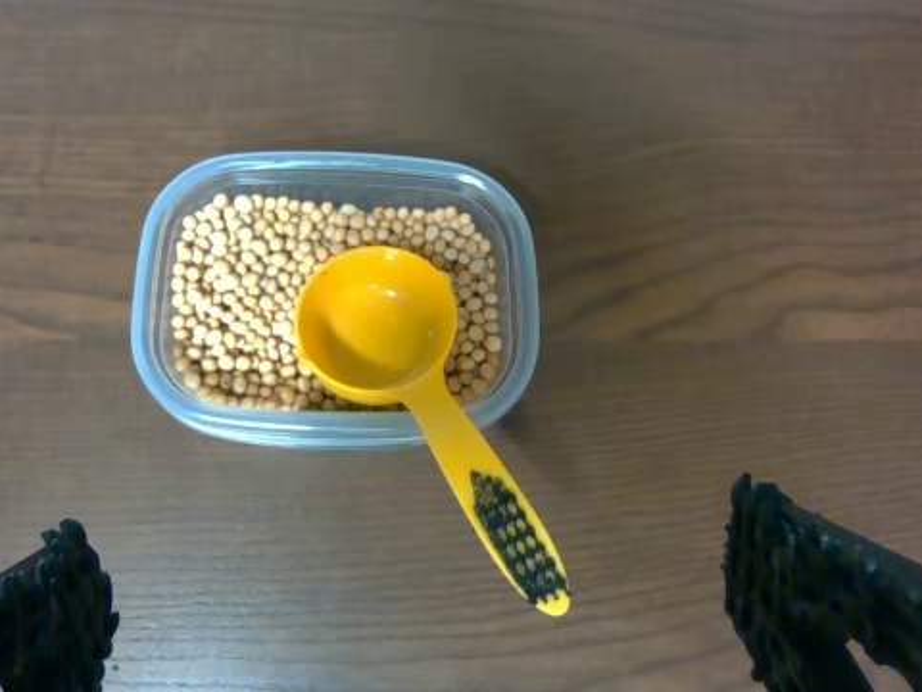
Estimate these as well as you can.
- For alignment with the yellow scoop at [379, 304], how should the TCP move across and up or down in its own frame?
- Go 0.6 centimeters left and 2.6 centimeters down.
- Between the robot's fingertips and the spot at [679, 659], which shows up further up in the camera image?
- In the camera image, the robot's fingertips appear further up.
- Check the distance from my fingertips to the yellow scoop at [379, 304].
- I'd put it at 18.1 centimeters.
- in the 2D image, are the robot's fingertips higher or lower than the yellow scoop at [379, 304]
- In the 2D image, the robot's fingertips appear lower than the yellow scoop at [379, 304].
